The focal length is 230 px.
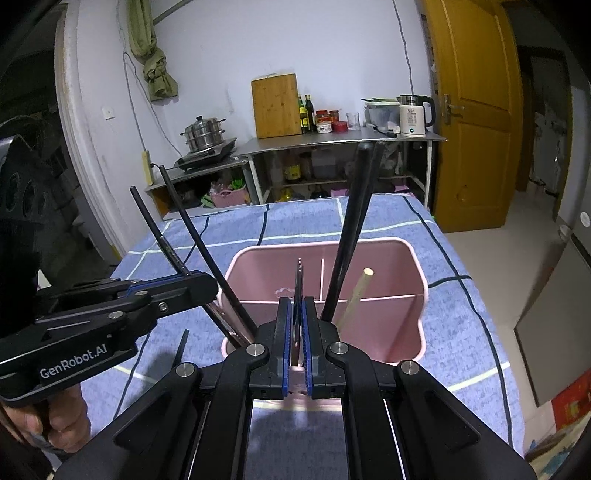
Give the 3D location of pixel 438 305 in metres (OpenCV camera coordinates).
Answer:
(0.194, 0.076, 0.252)

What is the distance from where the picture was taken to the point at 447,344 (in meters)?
0.207

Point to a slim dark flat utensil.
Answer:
(297, 292)

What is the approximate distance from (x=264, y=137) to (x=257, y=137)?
51 mm

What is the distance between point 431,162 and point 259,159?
103.1 centimetres

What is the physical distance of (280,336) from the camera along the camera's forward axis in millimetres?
86

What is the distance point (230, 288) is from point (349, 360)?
0.114 meters

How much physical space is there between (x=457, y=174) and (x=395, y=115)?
54.3cm

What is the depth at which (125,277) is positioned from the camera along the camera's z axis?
43.0 cm

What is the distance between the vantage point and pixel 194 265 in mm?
422

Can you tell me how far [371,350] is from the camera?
19.2 cm

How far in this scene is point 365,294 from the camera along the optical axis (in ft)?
0.681

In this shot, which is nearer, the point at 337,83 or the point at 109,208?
the point at 109,208

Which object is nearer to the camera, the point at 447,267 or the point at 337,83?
the point at 447,267

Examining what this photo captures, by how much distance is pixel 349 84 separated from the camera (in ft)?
3.858

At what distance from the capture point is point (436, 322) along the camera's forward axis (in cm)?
23.5

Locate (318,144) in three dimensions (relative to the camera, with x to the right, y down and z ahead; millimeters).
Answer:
(125, -522, 1052)

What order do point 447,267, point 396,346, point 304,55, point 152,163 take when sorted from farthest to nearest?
point 152,163, point 304,55, point 447,267, point 396,346
